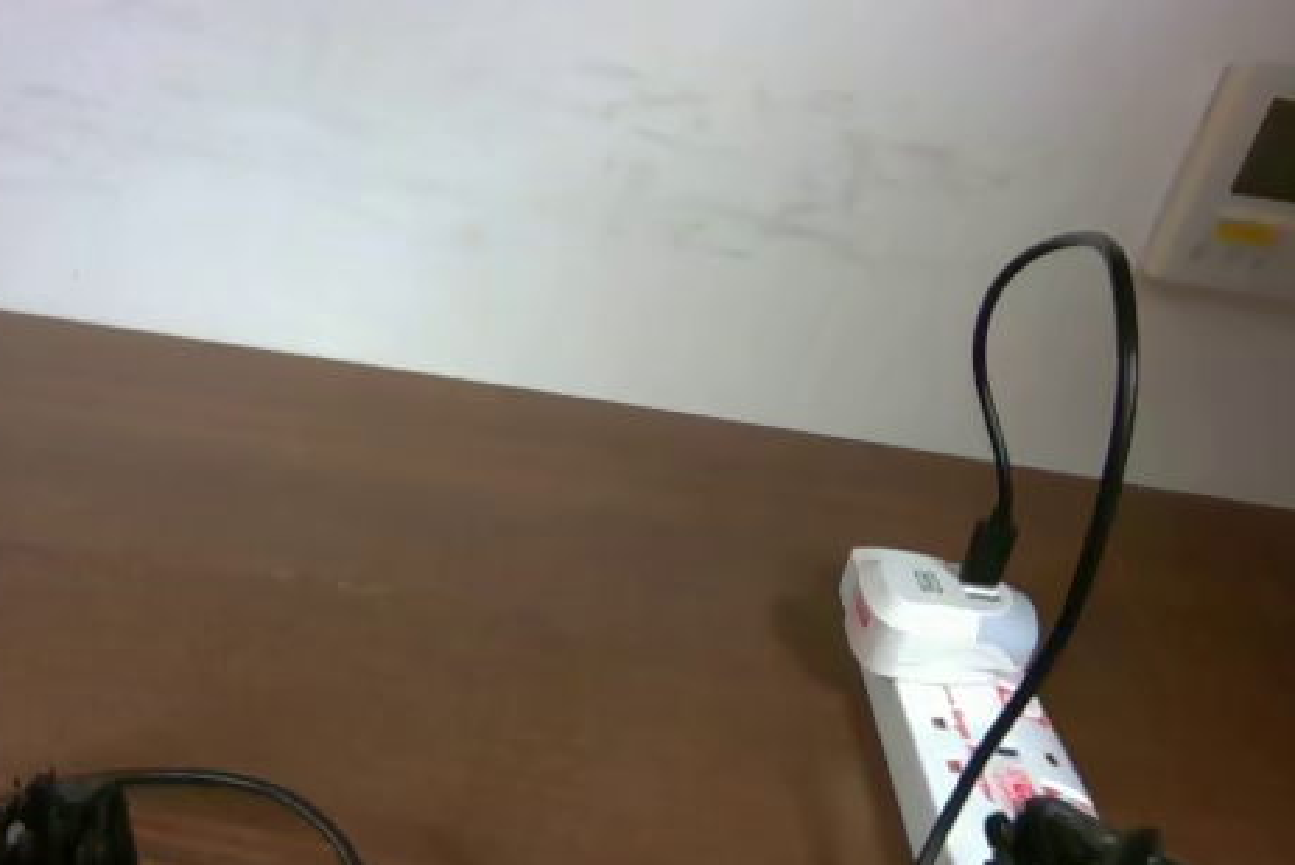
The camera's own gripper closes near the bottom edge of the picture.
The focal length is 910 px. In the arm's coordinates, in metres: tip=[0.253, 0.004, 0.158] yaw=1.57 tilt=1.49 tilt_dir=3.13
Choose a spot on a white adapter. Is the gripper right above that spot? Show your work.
White adapter: pixel (941, 634)
Where the gripper would land: below the picture
Error right in the picture ≈ 0.156 m
Error up in the picture ≈ 0.214 m
Picture right, in the arm's axes = (cos(yaw), sin(yaw)) = (cos(1.57), sin(1.57)) = (0.001, 1.000)
Picture up, in the arm's axes = (-sin(yaw), cos(yaw)) = (-1.000, 0.001)
Move = error right × picture right + error up × picture up = 0.156 × (0.001, 1.000) + 0.214 × (-1.000, 0.001) = (-0.214, 0.156) m
Goal = tip + move = (0.253, 0.004) + (-0.214, 0.156) = (0.039, 0.160) m
Length of the move = √((-0.214)² + 0.156²) = 0.265 m
Lined up (within 0.02 m)? 0.265 ≥ 0.02, so no
